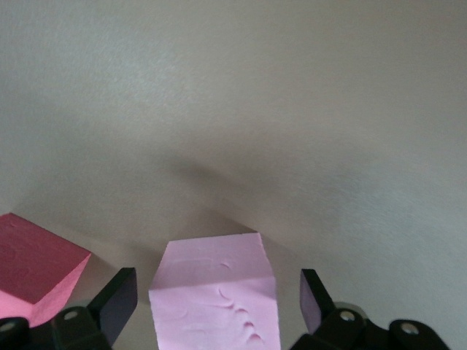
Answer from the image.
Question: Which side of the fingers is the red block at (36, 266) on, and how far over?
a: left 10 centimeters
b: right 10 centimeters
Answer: a: left 10 centimeters

